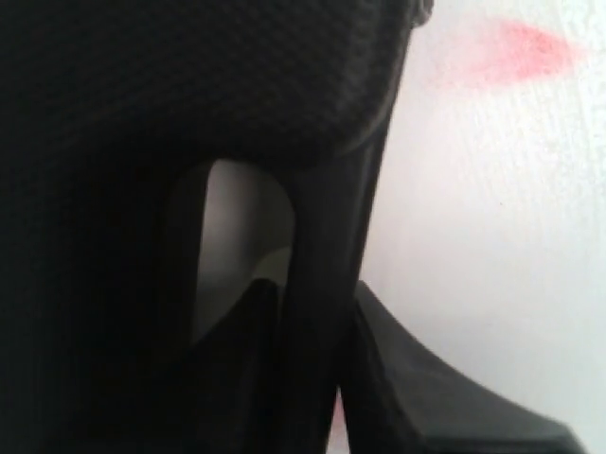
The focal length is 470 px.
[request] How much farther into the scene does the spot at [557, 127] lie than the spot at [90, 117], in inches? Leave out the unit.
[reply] 1.9
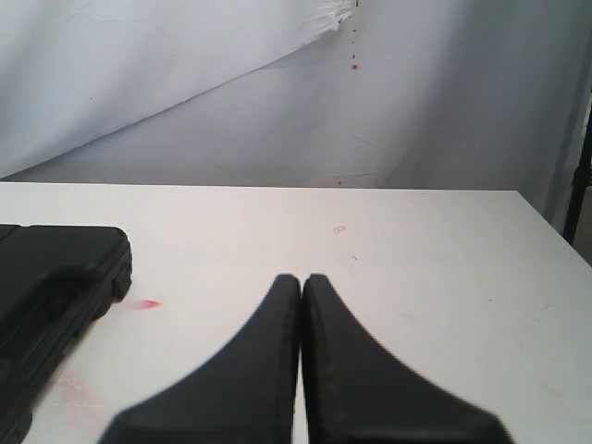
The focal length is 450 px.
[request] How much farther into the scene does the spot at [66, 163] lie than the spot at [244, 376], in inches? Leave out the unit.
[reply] 36.2
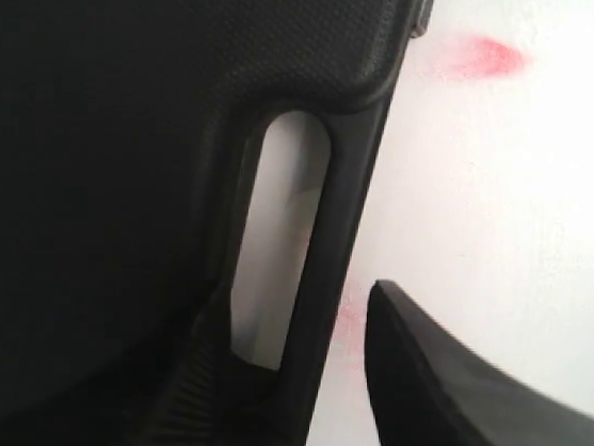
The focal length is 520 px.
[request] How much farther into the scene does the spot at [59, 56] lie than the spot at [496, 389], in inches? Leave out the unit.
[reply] 2.8
